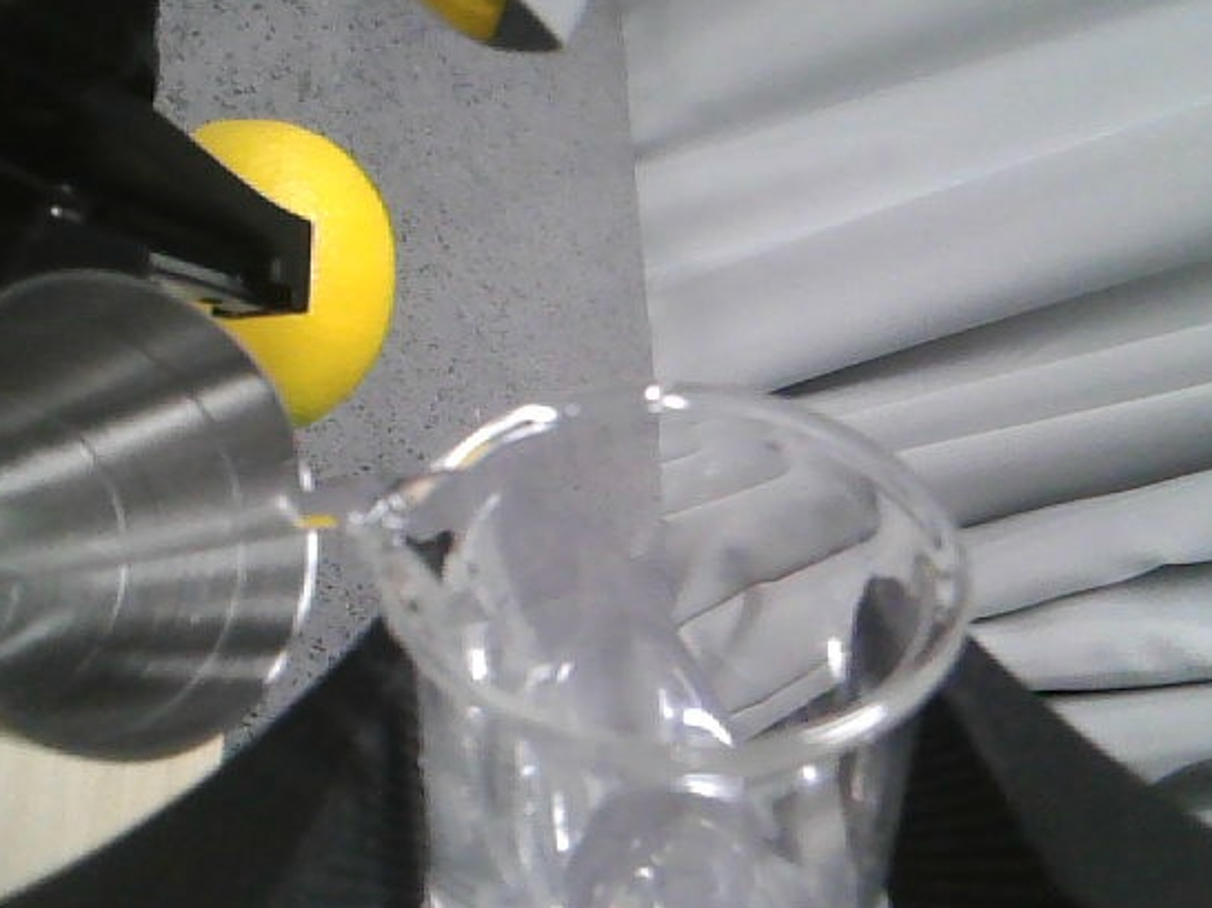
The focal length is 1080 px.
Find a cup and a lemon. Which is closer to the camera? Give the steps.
Cup: pixel (678, 607), depth ≈ 12.3 cm
Lemon: pixel (318, 351), depth ≈ 27.7 cm
Compare the depths: 12.3 < 27.7
Closer to the camera: cup
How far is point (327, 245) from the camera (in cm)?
27.9
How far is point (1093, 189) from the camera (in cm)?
58.7
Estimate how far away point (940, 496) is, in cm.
57.1
